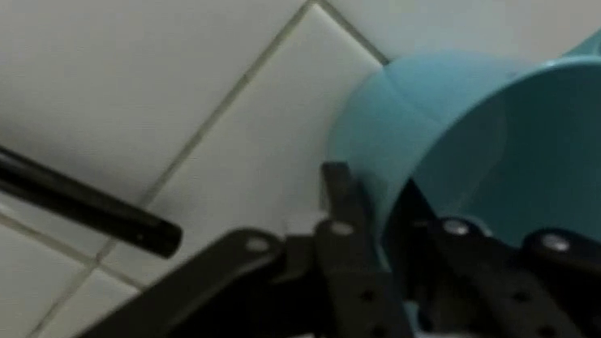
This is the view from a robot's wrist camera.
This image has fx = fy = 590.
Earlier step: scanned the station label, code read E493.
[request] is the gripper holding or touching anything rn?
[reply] Yes, its black fingers are at the rim of a light blue cup-like container, with the wall between them.
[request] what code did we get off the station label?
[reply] The station label code was E493.
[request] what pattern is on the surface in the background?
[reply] Tile grid with grout lines
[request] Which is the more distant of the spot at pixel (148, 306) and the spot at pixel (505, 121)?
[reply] The spot at pixel (505, 121)
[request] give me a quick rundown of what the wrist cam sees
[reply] The camera looks at a white tiled surface with a light blue, cup-like container on the right. Black gripper fingers are at the container's rim along the bottom of the view. A black rod-shaped object sticks in from the left edge.
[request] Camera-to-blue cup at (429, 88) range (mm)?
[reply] 163 mm
